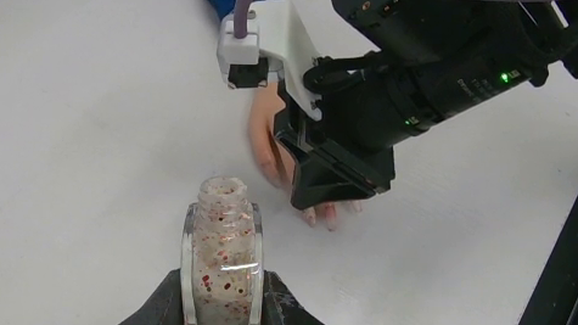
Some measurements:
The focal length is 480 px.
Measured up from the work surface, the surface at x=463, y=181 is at 0 millimetres.
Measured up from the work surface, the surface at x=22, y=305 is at 0 millimetres.
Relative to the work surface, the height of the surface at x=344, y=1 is 237 millimetres.
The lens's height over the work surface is 388 millimetres.
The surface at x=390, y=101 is 168 millimetres above the work surface.
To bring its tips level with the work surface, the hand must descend 249 millimetres.
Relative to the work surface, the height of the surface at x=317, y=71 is 172 millimetres.
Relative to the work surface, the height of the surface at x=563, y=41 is 231 millimetres.
